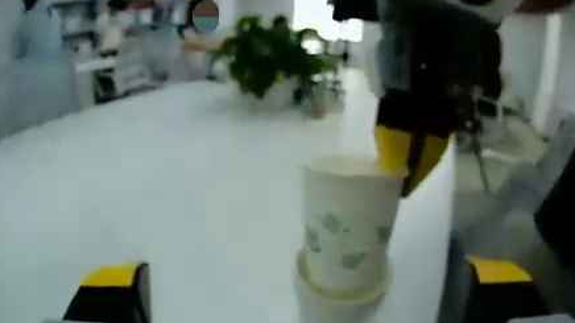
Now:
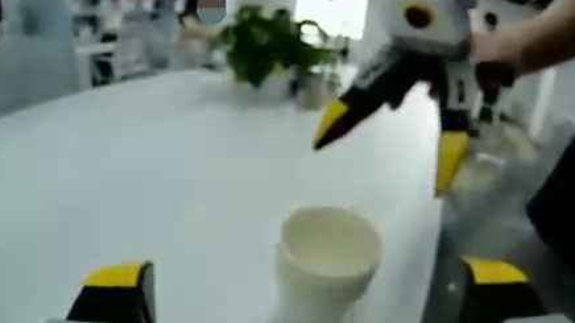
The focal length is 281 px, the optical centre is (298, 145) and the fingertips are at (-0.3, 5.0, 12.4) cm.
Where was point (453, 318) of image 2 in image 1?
[459, 320]
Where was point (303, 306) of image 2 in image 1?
[317, 315]
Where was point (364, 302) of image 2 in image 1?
[376, 305]
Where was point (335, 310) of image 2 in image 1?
[348, 315]
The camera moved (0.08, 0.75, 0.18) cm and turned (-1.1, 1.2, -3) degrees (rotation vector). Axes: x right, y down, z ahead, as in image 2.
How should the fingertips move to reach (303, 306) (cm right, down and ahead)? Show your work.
Same point in image 1: (317, 315)
Lens distortion: too large to triangulate
Depth ≈ 18.2 cm
Right of the camera ≈ 0.4 cm
Down from the camera ≈ 11.8 cm
From the fingertips = (right, down, depth) - fingertips = (0.4, 11.8, 18.2) - (-0.3, 5.0, 12.4) = (0.7, 6.8, 5.8) cm
Between the fingers? no
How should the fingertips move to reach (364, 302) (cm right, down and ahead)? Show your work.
Same point in image 1: (376, 305)
Lens distortion: too large to triangulate
Depth ≈ 25.5 cm
Right of the camera ≈ 6.9 cm
Down from the camera ≈ 16.4 cm
From the fingertips = (right, down, depth) - fingertips = (6.9, 16.4, 25.5) - (-0.3, 5.0, 12.4) = (7.2, 11.4, 13.1) cm
Between the fingers? no
